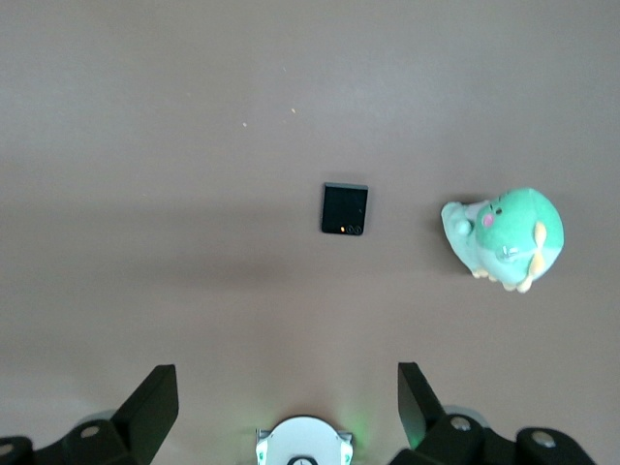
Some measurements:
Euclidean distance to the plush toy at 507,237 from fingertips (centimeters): 39
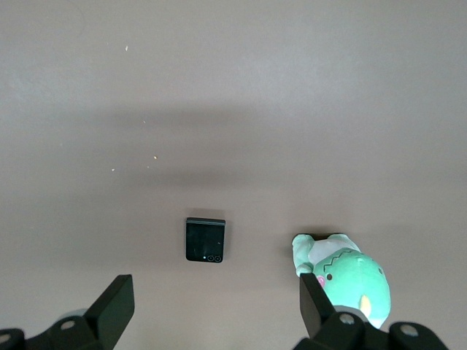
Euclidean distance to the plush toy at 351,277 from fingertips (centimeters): 27
